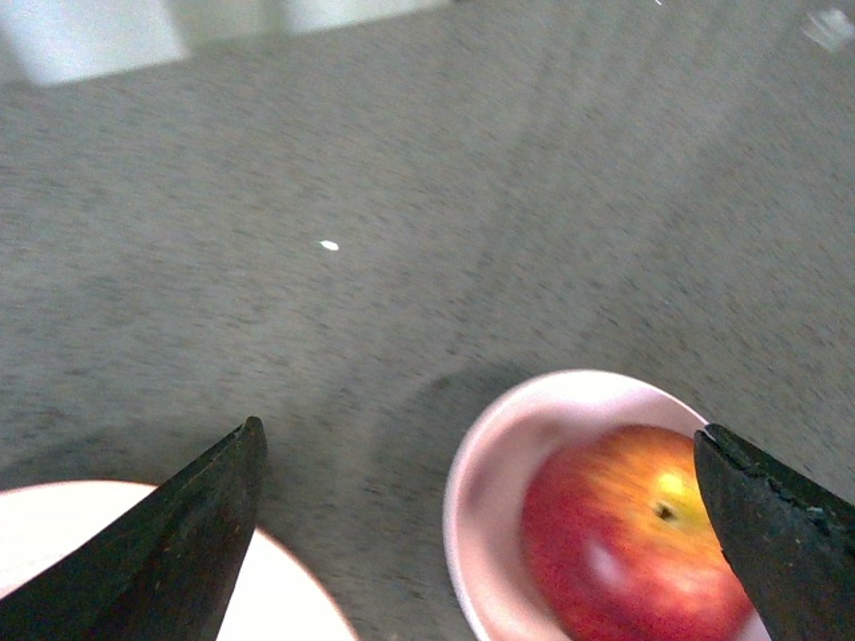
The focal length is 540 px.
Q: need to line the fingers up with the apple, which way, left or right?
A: Should be right.
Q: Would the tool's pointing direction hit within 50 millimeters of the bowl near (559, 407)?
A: No.
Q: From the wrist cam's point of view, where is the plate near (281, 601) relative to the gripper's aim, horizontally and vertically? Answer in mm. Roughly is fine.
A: Slide 59 millimeters left and 105 millimeters down.
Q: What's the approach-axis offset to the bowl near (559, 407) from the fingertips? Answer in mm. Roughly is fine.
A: About 103 millimeters, forward only.
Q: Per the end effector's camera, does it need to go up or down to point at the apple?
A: Down, as the camera sees it.
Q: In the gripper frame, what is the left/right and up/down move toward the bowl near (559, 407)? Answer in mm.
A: It's 48 millimeters right and 74 millimeters down.
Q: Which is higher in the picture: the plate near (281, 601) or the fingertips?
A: The fingertips are higher in the picture.
